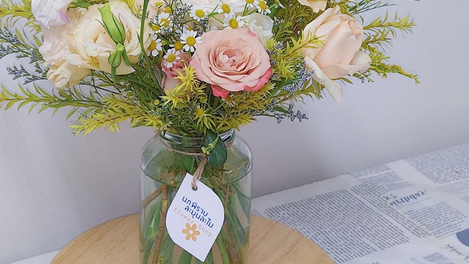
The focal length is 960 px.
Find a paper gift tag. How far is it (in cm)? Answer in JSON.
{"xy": [194, 218], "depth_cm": 86.0}
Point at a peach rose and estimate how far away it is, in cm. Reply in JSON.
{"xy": [335, 50], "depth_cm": 78.8}
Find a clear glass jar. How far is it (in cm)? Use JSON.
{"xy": [231, 241], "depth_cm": 90.7}
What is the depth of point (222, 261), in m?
0.908
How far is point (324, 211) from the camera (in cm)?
116.3
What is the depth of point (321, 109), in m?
1.204
